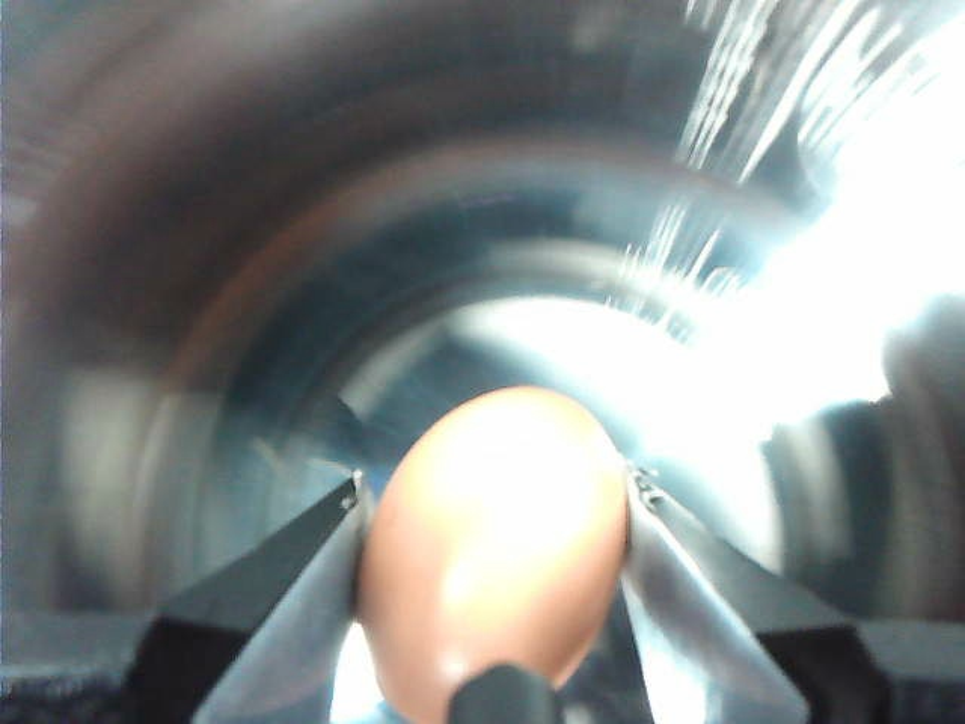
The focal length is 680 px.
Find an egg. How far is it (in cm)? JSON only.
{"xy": [490, 564], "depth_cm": 10.3}
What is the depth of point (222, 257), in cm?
15.4
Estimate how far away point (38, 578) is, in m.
0.12
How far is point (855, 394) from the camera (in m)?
0.16
